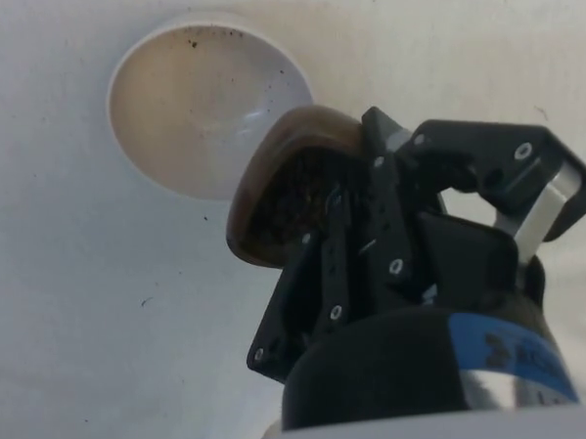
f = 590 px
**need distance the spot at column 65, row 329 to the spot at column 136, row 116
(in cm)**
Roughly 27.2 cm in a straight line.

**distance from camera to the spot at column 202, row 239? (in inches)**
The depth is 18.7 in.

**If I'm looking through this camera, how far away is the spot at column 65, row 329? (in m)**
Looks like 0.545 m.

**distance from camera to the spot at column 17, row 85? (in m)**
Roughly 0.383 m from the viewpoint.

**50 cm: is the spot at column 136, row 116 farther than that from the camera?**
No

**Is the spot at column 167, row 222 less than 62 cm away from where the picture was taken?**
Yes

